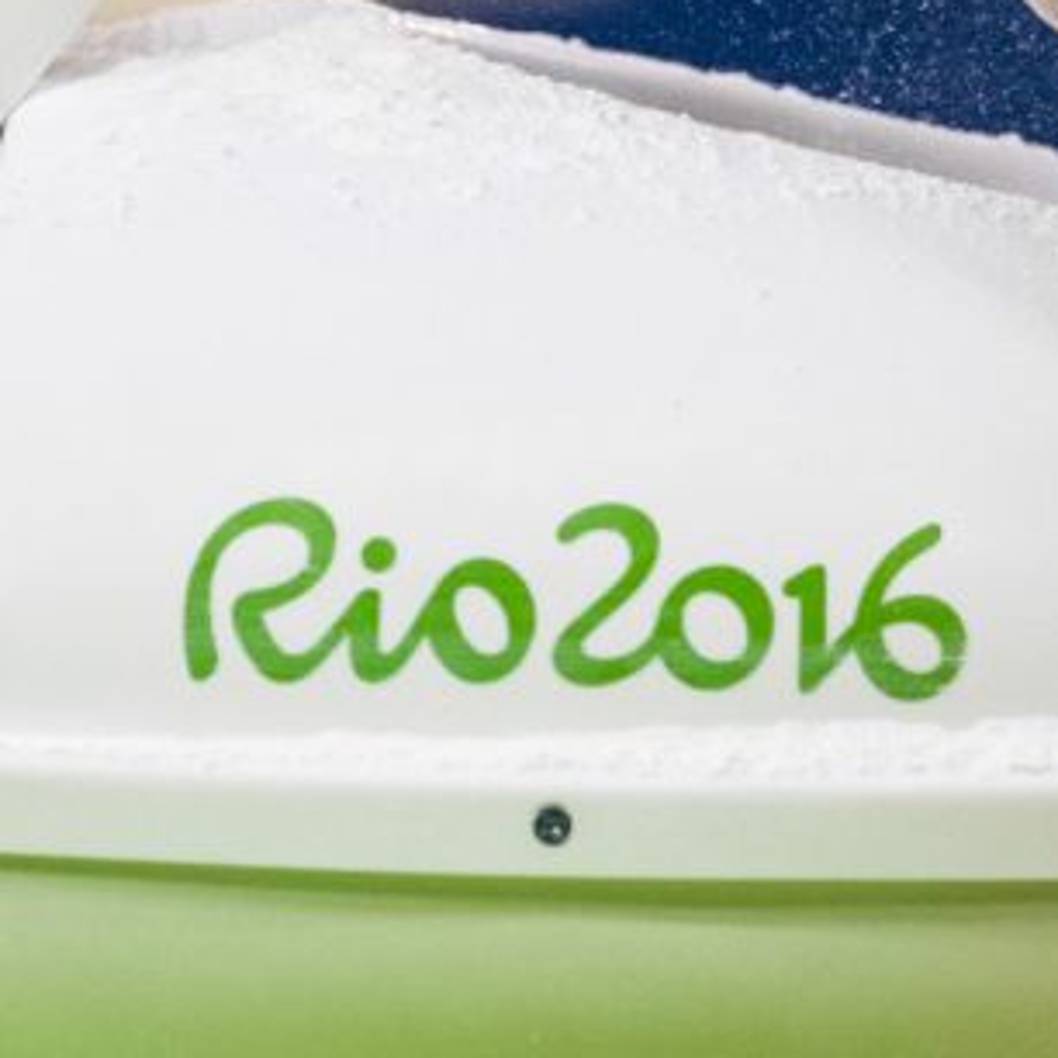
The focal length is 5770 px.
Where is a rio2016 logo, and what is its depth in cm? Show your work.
Position in the image: (592, 637)
Edges: (184, 596), (966, 630)
Size in pixels = √((966 − 184)² + (630 − 596)²) = 783 px
Actual size ≈ 14.6 cm
Depth = focal length × actual size ÷ size in pixels = 5770 × 14.6 ÷ 783 = 107.6 cm
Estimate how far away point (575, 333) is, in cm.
109.7
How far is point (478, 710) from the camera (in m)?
1.073
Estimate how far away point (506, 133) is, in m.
1.141
